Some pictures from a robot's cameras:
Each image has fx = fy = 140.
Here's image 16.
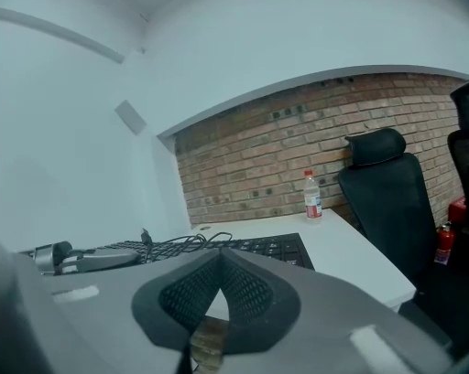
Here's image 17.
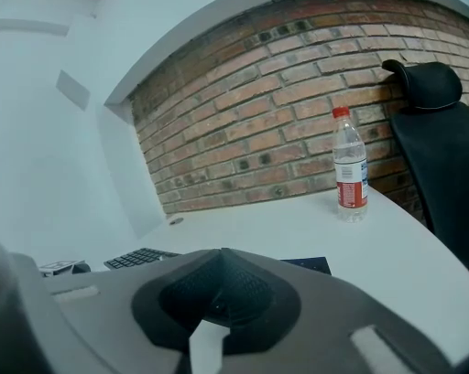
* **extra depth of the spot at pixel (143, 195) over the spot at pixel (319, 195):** 231 millimeters
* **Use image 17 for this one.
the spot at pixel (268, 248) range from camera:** 285 millimeters
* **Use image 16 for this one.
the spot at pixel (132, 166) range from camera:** 796 millimeters
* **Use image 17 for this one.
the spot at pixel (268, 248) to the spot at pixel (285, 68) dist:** 553 millimeters
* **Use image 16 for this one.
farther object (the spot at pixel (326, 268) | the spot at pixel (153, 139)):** the spot at pixel (153, 139)
